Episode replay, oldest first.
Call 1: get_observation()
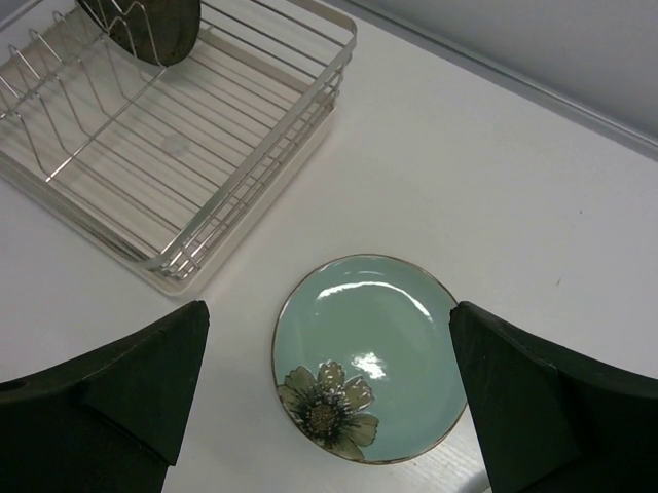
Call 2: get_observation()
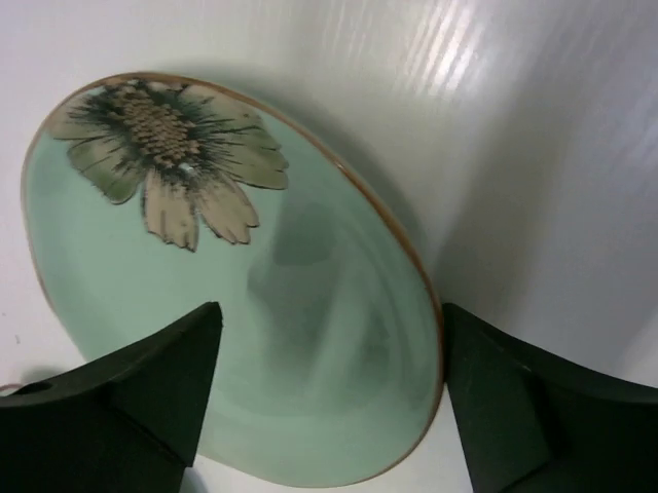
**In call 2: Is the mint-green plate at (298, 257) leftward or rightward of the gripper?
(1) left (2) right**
1

